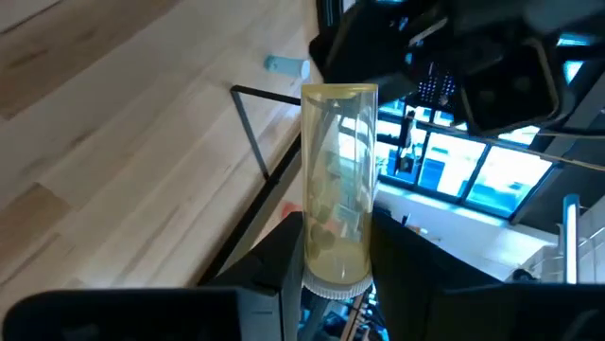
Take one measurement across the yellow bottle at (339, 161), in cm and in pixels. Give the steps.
Actual size ≈ 6.8 cm
Opposite edges: (339, 84), (339, 299)
Apparent size = 299 - 84 = 215 px
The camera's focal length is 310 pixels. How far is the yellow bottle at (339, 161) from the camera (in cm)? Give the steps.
Distance = focal length · actual size / apparent size = 310 · 6.8 / 215 = 9.8 cm
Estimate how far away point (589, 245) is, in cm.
298.3
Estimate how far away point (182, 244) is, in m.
0.397
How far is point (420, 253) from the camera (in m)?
0.072
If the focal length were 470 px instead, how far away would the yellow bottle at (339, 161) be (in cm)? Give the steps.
Distance = focal length · actual size / apparent size = 470 · 6.8 / 215 = 14.9 cm
